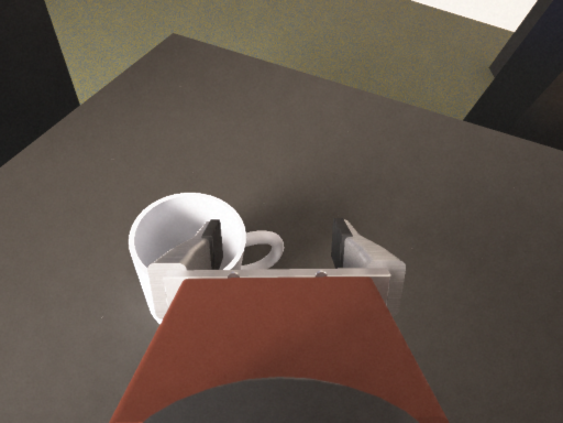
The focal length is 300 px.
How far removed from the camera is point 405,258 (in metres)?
0.337

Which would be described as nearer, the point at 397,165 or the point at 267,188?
the point at 267,188

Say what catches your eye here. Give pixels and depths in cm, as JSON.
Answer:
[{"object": "mug", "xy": [183, 224], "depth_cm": 24.6}]

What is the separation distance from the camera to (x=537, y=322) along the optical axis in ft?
1.044

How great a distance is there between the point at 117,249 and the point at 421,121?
20.26 inches

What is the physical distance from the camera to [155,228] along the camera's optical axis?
22.7 cm

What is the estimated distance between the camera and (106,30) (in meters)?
1.794

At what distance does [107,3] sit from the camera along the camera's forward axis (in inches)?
79.39

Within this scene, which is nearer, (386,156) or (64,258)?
(64,258)

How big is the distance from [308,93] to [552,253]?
16.46 inches

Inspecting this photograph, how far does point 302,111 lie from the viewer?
0.485 meters

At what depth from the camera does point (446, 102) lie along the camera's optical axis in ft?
6.824

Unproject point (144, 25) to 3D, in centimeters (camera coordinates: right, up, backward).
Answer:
(-86.4, 116.9, -192.4)

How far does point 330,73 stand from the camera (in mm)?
2017

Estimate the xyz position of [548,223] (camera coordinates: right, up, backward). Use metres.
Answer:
(0.374, -0.016, -0.428)

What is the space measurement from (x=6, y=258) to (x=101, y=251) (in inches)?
2.79

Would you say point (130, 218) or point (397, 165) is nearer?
point (130, 218)

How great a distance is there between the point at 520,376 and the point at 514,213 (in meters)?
0.236
